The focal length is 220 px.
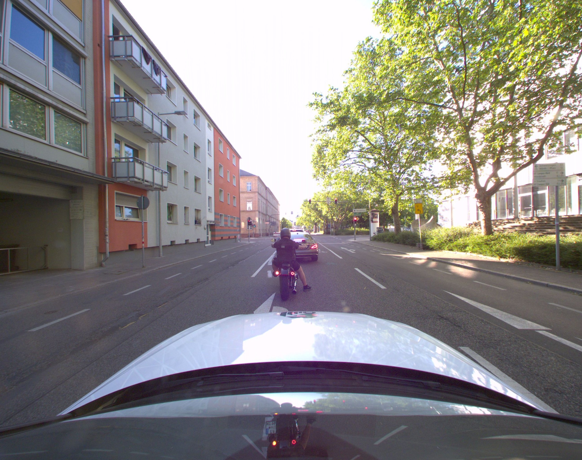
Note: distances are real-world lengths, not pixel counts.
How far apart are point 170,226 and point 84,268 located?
235 inches

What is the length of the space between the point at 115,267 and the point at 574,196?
1268 inches

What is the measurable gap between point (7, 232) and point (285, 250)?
12.5m

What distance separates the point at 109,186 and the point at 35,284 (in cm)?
488

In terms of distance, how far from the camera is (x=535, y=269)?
290 inches

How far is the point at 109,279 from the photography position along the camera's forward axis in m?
7.69

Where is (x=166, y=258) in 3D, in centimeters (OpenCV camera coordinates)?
(-746, 169, 1268)

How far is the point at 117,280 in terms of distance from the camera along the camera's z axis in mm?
7569

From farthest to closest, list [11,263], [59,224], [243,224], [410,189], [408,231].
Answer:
[243,224], [410,189], [408,231], [59,224], [11,263]

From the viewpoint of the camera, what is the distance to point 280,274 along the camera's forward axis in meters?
4.51

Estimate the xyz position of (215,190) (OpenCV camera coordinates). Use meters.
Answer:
(-8.24, -3.95, 22.70)

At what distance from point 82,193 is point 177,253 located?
6756 millimetres

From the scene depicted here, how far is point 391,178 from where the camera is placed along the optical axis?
18.2 m

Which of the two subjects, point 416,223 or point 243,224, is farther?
point 243,224

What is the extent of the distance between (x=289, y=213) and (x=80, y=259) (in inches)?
1735

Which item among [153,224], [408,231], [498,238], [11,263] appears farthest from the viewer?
[408,231]

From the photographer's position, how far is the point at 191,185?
17.5 m

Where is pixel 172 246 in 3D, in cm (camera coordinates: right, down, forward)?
(-845, 124, 1503)

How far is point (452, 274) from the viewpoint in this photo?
7.36m

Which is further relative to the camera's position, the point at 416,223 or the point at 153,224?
the point at 416,223

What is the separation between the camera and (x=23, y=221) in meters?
9.05

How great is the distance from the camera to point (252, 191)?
48.6 metres
